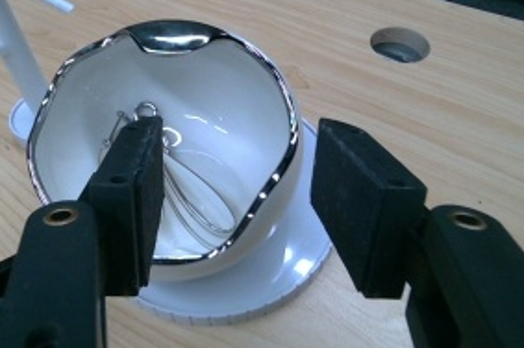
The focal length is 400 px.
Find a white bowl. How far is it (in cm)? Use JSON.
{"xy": [247, 141], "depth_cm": 23.2}
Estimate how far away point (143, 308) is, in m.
0.226
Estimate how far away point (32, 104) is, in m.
0.293
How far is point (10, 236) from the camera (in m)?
0.263
